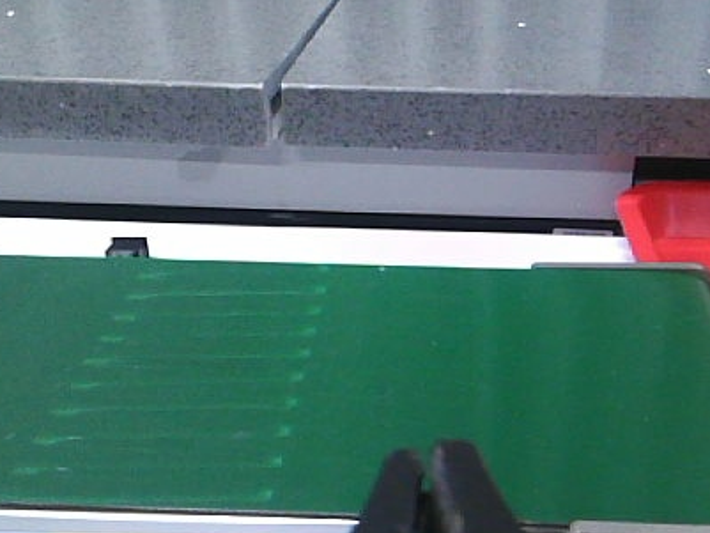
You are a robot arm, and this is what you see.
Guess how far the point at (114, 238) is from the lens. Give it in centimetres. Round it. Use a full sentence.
The camera sees the point at (114, 238) at a depth of 54 centimetres.
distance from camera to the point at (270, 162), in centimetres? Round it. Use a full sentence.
The estimated depth of the point at (270, 162) from the camera is 56 centimetres.
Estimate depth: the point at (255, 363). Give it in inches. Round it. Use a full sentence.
The point at (255, 363) sits 13 inches from the camera.
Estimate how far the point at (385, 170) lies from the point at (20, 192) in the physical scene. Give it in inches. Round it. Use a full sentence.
The distance separating the point at (20, 192) and the point at (385, 170) is roughly 10 inches.
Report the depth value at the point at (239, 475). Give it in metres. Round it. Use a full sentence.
From where the picture was taken, the point at (239, 475) is about 0.27 metres away.
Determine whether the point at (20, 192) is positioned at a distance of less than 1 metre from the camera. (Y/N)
Y.
